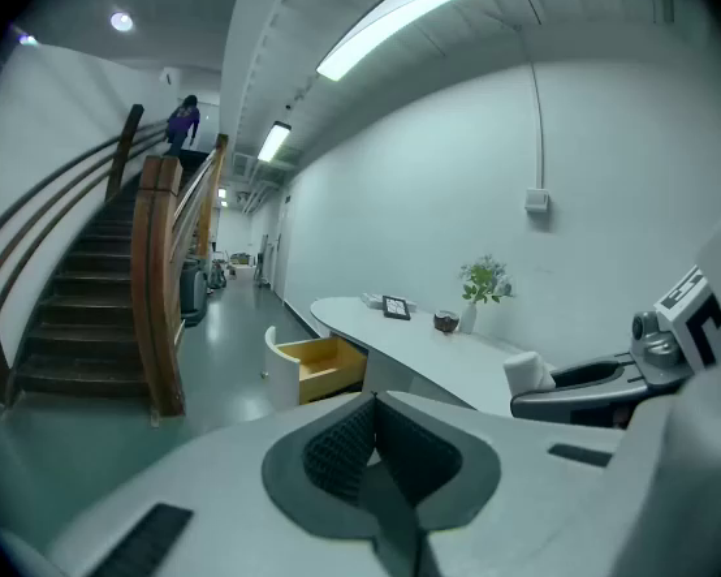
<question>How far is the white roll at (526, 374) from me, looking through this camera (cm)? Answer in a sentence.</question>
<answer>Measured from the camera, the white roll at (526, 374) is 11.9 cm away.</answer>
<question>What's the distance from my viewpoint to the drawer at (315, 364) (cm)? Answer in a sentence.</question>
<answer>The camera is separated from the drawer at (315, 364) by 77.3 cm.</answer>
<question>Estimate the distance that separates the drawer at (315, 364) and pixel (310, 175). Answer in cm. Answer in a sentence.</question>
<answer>The real-world distance between the drawer at (315, 364) and pixel (310, 175) is approximately 266.0 cm.</answer>
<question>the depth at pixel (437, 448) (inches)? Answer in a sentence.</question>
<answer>Pixel (437, 448) has a depth from the camera of 2.3 in.</answer>
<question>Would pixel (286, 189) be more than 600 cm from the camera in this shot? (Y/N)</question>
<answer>N</answer>
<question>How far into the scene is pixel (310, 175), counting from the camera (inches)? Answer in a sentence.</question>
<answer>The camera is separated from pixel (310, 175) by 100.2 in.</answer>
